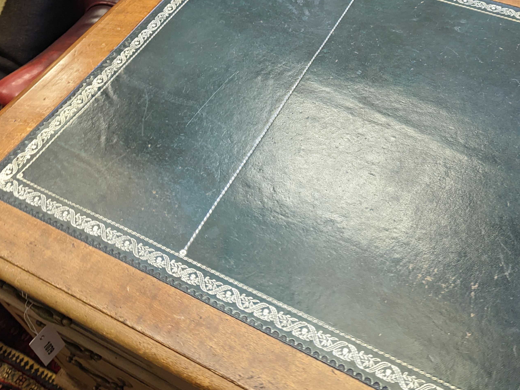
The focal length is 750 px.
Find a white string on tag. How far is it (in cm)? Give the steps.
Position in the image: (43, 336)
Edges: (20, 292), (53, 358)
Size in pixels = sqrt((53 - 20)^2 + (358 - 292)^2) = 74 px
Actual size ≈ 10.7 cm
Depth = focal length * actual size / size in pixels = 750 * 10.7 / 74 = 108.4 cm
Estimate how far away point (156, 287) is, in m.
0.956
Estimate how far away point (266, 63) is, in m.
1.171
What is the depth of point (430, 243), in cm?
97.2
